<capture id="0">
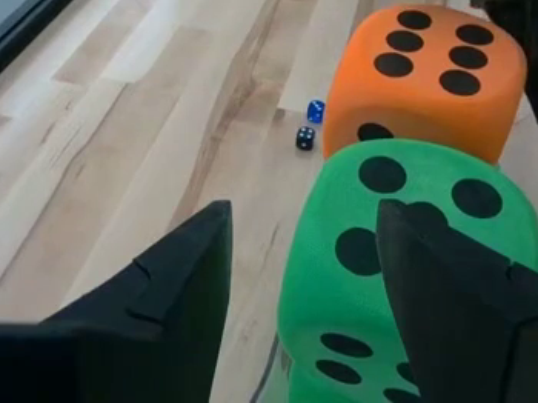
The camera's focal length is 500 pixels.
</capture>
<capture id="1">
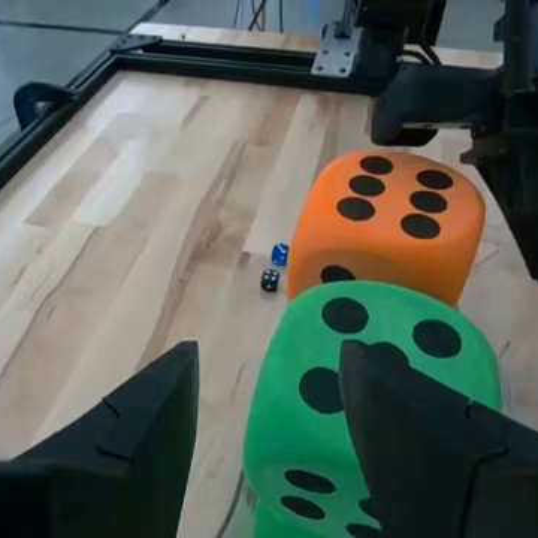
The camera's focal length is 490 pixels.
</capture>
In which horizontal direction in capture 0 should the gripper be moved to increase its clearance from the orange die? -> left
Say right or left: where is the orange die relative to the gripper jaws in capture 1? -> right
